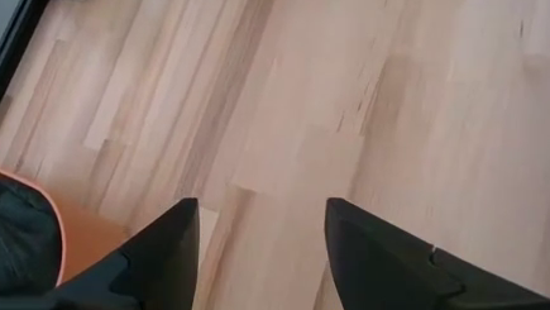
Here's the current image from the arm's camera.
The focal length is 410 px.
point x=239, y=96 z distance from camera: 364 millimeters
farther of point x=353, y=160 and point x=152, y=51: point x=152, y=51
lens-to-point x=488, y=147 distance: 311 millimeters
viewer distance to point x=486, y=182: 305 millimeters
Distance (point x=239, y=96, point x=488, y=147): 197 millimeters
